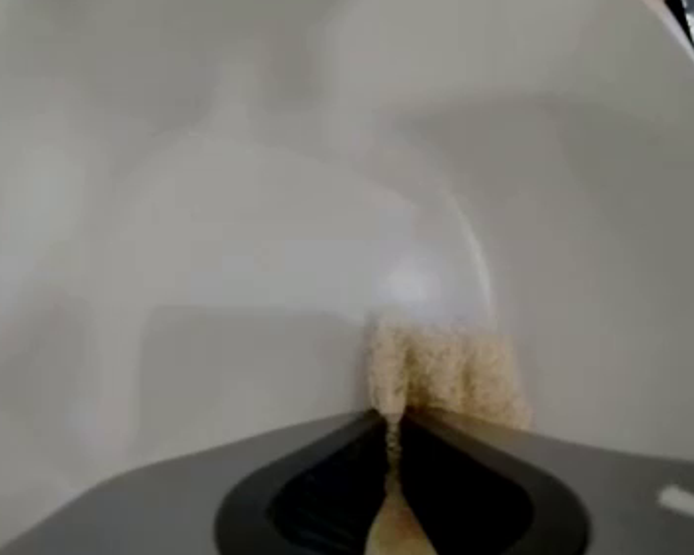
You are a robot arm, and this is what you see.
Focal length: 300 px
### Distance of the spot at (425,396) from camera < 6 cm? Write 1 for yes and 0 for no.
0

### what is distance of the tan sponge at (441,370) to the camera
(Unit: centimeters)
It's about 11.8 cm away.

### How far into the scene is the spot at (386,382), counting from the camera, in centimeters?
Close to 11.7 cm.

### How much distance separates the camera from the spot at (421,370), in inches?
Somewhere near 4.7 in.

